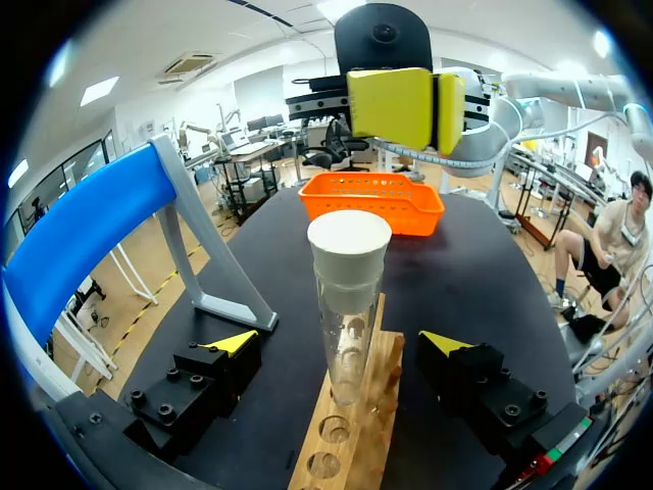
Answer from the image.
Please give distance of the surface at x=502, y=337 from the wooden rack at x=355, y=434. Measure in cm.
roughly 25.2 cm
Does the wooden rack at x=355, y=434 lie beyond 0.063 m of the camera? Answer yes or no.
yes
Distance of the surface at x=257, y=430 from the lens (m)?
I'd estimate 0.168 m.
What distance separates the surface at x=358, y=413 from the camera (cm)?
It's roughly 12.2 cm from the lens.
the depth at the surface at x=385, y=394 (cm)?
It's about 18.5 cm away.
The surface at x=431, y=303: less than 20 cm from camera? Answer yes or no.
no
